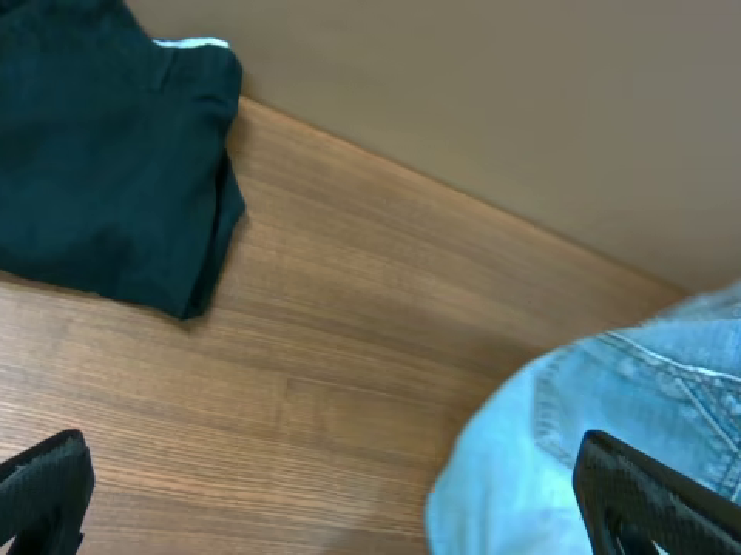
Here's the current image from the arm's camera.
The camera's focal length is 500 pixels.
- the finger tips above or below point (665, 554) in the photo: Above.
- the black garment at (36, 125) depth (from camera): 351 mm.
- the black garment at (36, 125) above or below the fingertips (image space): Above.
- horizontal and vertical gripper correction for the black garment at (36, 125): 213 mm left; 15 mm up.
